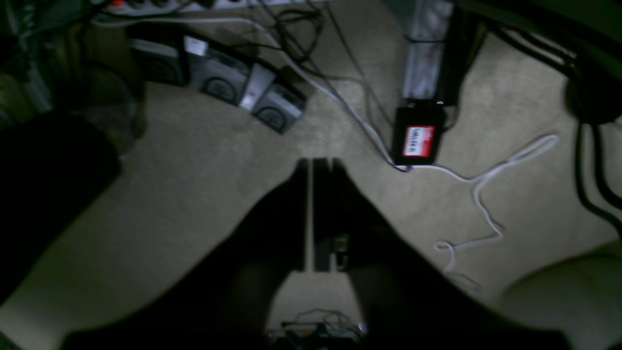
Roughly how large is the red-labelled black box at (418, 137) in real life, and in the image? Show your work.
True span ≈ 14.4 cm
Edge pixels: (415, 165), (422, 102)
Span in the image = √((422 − 415)² + (165 − 102)²) = 63 px
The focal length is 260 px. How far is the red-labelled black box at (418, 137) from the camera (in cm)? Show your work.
Distance = focal length × true span / span in the image = 260 × 14.4 / 63 = 59.4 cm
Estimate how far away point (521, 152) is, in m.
0.699
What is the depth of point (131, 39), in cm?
50.7
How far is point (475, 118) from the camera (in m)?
0.645
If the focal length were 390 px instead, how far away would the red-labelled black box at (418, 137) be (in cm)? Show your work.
Distance = focal length × true span / span in the image = 390 × 14.4 / 63 = 89.1 cm
